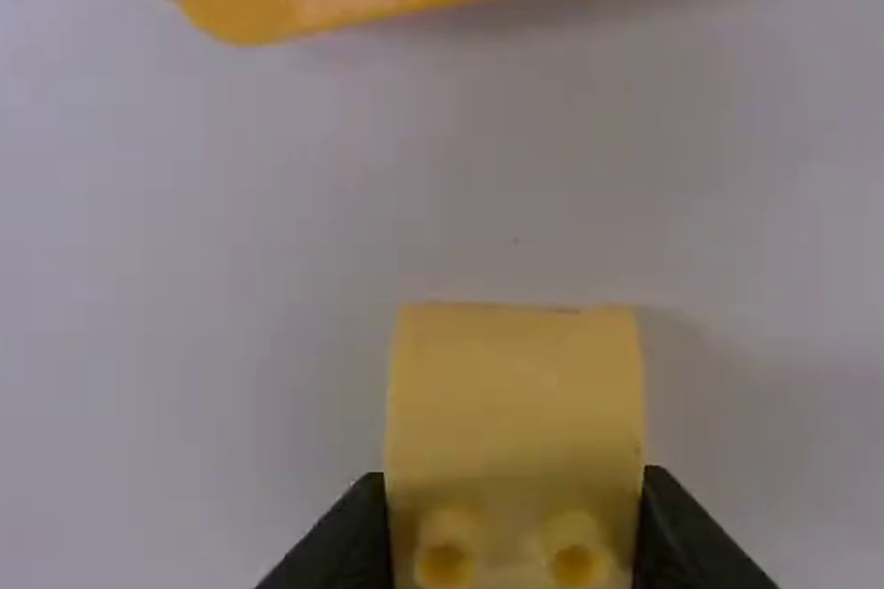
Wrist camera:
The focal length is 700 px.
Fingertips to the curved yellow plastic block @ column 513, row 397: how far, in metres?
I estimate 0.021 meters.
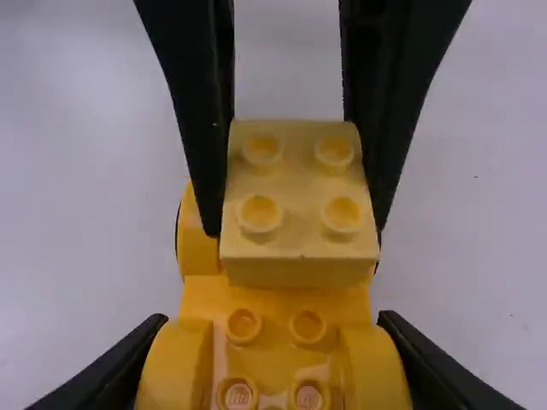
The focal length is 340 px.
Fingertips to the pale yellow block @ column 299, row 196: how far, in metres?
I estimate 0.043 meters.
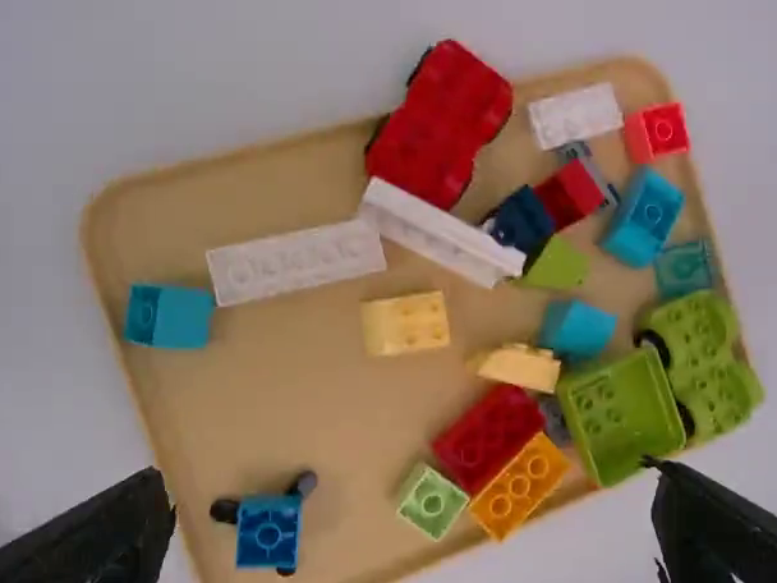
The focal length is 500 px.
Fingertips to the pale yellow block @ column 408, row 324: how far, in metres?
I estimate 0.194 meters.
